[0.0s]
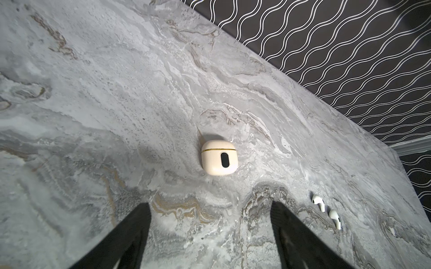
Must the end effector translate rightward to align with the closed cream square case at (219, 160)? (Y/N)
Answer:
Y
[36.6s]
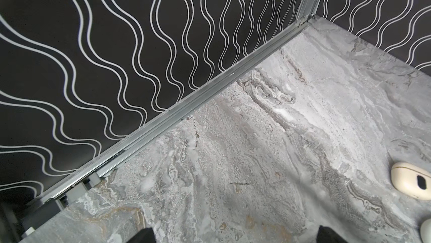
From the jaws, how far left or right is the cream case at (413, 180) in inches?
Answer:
Right 9.9 inches
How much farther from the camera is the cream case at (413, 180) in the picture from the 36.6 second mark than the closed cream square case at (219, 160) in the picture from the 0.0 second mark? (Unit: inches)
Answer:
1.5 inches
